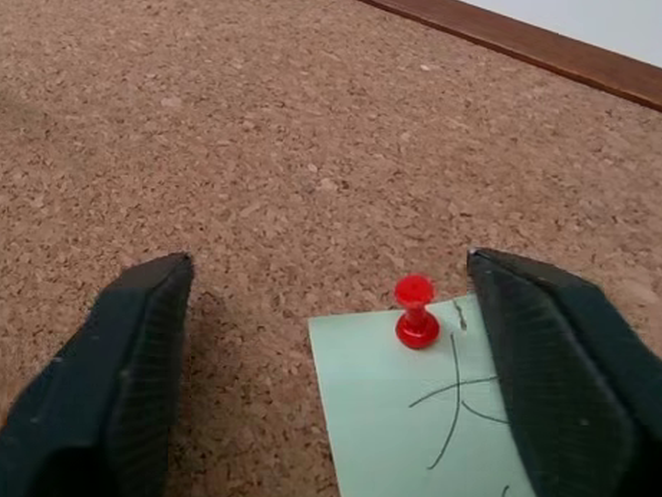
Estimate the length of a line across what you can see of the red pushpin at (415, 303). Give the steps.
True span ~ 1.3 cm
Edge pixels: (414, 274), (418, 348)
Apparent span = sqrt((418 - 414)**2 + (348 - 274)**2) = 74 px
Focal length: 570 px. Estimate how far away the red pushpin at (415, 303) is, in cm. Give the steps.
Distance = focal length * true span / apparent span = 570 * 1.3 / 74 = 10.0 cm
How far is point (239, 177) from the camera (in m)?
0.132
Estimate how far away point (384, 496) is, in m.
0.083
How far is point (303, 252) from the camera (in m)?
0.116
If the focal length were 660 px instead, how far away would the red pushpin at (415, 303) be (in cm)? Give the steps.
Distance = focal length * true span / apparent span = 660 * 1.3 / 74 = 11.6 cm
